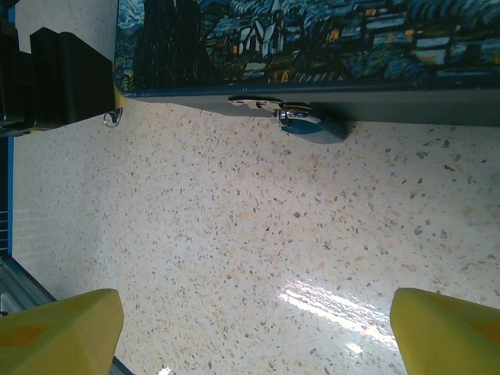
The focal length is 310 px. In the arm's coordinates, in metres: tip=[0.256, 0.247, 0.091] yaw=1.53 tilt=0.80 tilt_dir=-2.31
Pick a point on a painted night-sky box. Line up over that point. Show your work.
Painted night-sky box: pixel (312, 39)
Spot straight below the gripper: (353, 259)
Offset right in the picture ≈ 0.019 m (as if seen from straight overhead; perspective puts the point's pixel left of the landing spot)
Offset up in the picture ≈ 0.077 m
Picture right, in the arm's axes = (cos(yaw), sin(yaw)) = (cos(1.53), sin(1.53)) = (0.041, 0.999)
Picture up, in the arm's axes = (-sin(yaw), cos(yaw)) = (-0.999, 0.041)
Move = offset right · picture right + offset up · picture up = 0.019 · (0.041, 0.999) + 0.077 · (-0.999, 0.041) = (-0.076, 0.022) m
Goal = tip + move = (0.256, 0.247) + (-0.076, 0.022) = (0.180, 0.269) m
Length of the move = √((-0.076)² + 0.022²) = 0.079 m
Lined up before moving (within 0.02 m)? 0.079 ≥ 0.02, so no
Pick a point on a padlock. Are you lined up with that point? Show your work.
Padlock: pixel (311, 126)
Spot straight below the gripper: (353, 259)
Offset right in the picture ≈ -0.006 m
Offset up in the picture ≈ 0.064 m
Picture right, in the arm's axes = (cos(yaw), sin(yaw)) = (cos(1.53), sin(1.53)) = (0.041, 0.999)
Picture up, in the arm's axes = (-sin(yaw), cos(yaw)) = (-0.999, 0.041)
Move = offset right · picture right + offset up · picture up = -0.006 · (0.041, 0.999) + 0.064 · (-0.999, 0.041) = (-0.064, -0.003) m
Goal = tip + move = (0.256, 0.247) + (-0.064, -0.003) = (0.192, 0.244) m
Length of the move = √((-0.064)² + (-0.003)²) = 0.064 m
Lined up (within 0.02 m)? 0.064 ≥ 0.02, so no
